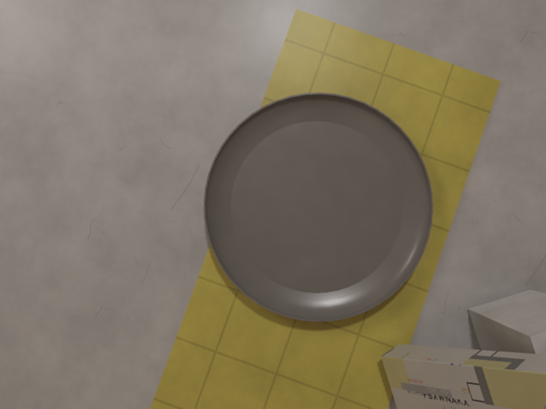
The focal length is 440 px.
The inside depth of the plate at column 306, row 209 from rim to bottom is 0.6 inches.
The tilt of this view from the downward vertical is 2°.
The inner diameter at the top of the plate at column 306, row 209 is 7.8 inches.
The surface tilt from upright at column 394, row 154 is 70°.
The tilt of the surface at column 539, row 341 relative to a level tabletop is 0°.
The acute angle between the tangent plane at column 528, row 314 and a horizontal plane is 90°.
